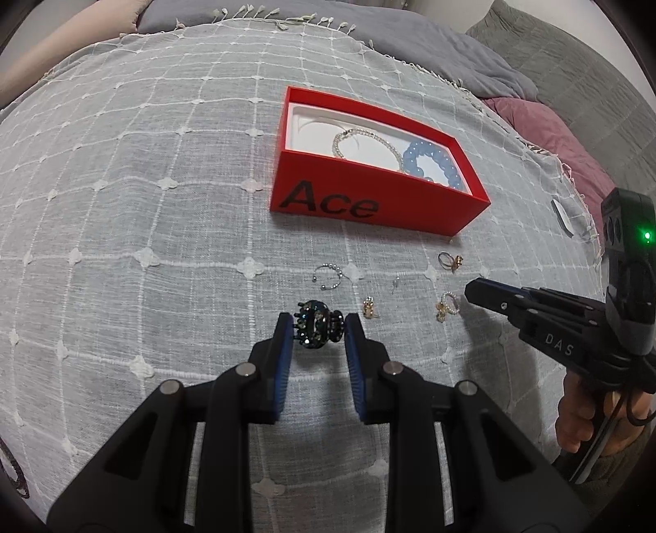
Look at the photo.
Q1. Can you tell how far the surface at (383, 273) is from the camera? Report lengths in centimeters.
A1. Maybe 18.4 centimeters.

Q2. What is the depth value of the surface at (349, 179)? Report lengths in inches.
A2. Roughly 6.1 inches from the viewpoint.

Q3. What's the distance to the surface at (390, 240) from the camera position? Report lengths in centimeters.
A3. It's 20.0 centimeters away.

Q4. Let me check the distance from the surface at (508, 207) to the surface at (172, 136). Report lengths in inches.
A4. It comes to 17.1 inches.

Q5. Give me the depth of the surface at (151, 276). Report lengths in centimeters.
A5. It's about 13.6 centimeters away.

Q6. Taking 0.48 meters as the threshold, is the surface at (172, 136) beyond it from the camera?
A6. Nope.

